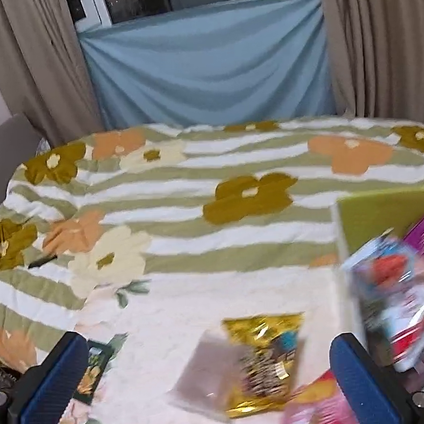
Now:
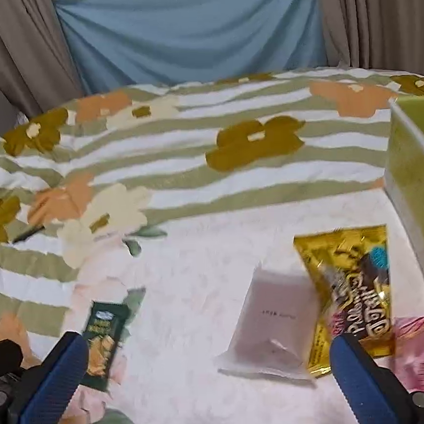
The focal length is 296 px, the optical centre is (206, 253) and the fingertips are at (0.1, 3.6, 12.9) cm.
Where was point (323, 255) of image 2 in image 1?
[242, 334]
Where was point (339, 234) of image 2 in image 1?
[257, 320]
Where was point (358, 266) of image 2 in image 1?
[270, 344]
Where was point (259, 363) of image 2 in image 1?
[193, 401]
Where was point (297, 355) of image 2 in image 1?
[219, 400]
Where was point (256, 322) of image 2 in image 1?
[195, 374]
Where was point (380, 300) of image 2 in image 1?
[281, 372]
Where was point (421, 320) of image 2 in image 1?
[300, 393]
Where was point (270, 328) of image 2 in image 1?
[203, 379]
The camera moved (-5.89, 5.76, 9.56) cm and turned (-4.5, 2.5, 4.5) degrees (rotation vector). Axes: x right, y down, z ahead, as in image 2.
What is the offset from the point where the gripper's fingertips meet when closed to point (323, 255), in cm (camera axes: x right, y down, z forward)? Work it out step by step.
Match in image 1: (242, 334)
Lens distortion: small
Without the rotation = (242, 334) rotated by (4.5, -2.5, -4.5) degrees = (234, 307)
Disparity in x = 234 - 323 = -89 px
Pixels from centre = 234 - 206 = 28 px
Depth = (focal length × move right - pixels from centre × move ahead) / disparity = (296 × (-5.89) - 28 × 9.56) / (-89) = (-1743.44 - 267.68) / (-89) = -2011.12 / (-89) = 22.6 cm
Right of the camera ≈ 9.5 cm
Down from the camera ≈ 0.2 cm
From the fingertips = (right, down, depth) - fingertips = (9.5, 0.2, 22.6) - (0.1, 3.6, 12.9) = (9.4, -3.4, 9.7) cm
Would closing now pinch that exact spot? no
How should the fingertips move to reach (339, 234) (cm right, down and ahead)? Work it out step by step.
Match in image 1: (257, 320)
Lens distortion: too large to triangulate
Depth ≈ 22.0 cm
Right of the camera ≈ 10.7 cm
Down from the camera ≈ -1.5 cm
From the fingertips = (right, down, depth) - fingertips = (10.7, -1.5, 22.0) - (0.1, 3.6, 12.9) = (10.6, -5.1, 9.1) cm
Would closing now pinch that exact spot? no
